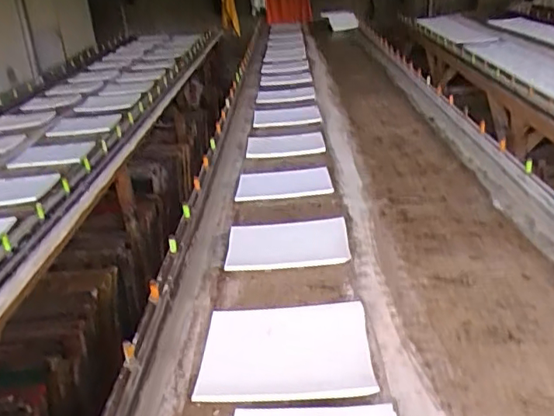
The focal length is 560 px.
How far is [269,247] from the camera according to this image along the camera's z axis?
3.956 feet

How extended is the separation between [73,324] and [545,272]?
127.1cm

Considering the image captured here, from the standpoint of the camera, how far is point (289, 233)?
125.8cm

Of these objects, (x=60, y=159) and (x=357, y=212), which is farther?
(x=60, y=159)

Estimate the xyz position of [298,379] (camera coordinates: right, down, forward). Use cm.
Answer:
(3.2, 25.6, 83.8)

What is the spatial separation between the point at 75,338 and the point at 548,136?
1843 mm

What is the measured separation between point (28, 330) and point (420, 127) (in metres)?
1.30

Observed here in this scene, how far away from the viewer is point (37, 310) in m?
1.63

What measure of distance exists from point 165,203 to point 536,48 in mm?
1818

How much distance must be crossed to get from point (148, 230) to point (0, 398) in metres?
0.95

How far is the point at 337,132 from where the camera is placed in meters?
1.90

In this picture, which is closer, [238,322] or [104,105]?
[238,322]

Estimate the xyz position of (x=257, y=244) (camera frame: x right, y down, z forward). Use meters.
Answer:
(-0.041, 0.079, 1.220)

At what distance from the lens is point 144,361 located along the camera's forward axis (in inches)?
34.92

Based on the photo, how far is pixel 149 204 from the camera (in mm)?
2330

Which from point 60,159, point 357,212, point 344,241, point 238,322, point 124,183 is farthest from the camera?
point 124,183

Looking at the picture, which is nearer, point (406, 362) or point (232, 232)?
point (406, 362)

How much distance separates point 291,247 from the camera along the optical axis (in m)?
1.19

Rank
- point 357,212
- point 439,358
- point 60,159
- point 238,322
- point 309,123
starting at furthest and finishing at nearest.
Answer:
point 309,123, point 60,159, point 357,212, point 238,322, point 439,358

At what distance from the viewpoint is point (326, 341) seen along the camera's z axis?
0.91 meters

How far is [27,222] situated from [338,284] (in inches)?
30.01

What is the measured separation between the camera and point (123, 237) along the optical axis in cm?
203.8

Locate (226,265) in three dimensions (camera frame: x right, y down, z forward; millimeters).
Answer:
(-103, 116, 1139)
